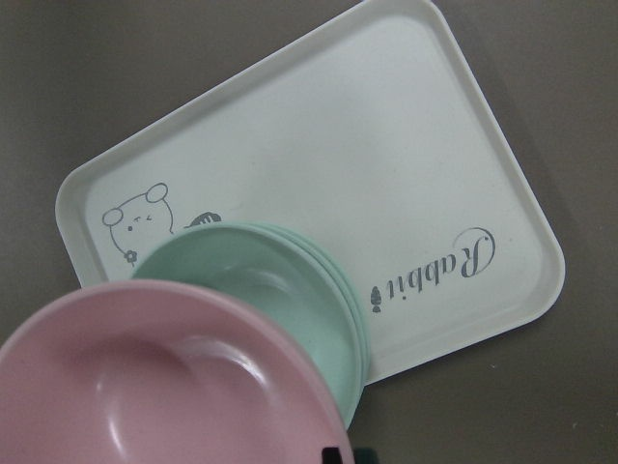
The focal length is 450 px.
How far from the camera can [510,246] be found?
0.273 m

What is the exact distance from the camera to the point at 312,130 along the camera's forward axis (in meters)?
0.303

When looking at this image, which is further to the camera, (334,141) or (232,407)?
(334,141)

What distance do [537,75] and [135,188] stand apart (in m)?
0.283

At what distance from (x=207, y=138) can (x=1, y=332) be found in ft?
0.781

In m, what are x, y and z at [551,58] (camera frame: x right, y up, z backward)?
(0.146, 0.104, -0.269)

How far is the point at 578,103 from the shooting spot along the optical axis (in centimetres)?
26.6

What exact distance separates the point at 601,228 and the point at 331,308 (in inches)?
6.61

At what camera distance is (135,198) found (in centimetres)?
33.5

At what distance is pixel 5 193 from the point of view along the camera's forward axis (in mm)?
363

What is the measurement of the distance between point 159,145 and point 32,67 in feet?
0.438

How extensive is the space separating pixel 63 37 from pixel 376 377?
0.347m

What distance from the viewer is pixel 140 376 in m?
0.207

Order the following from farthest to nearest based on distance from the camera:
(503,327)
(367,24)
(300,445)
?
1. (367,24)
2. (503,327)
3. (300,445)

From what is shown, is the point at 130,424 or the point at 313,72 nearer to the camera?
the point at 130,424

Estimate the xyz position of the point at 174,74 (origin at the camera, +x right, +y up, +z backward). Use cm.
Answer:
(-10.0, 11.4, -32.7)

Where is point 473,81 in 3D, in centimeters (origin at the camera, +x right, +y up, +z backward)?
(10.0, 9.1, -27.3)

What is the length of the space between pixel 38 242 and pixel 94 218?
56 mm

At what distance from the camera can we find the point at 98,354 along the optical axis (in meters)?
0.201

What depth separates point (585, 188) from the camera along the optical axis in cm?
26.5

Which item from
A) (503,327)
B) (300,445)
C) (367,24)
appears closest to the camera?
(300,445)

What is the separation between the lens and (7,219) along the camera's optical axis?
0.363 meters

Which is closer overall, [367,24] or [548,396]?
[548,396]
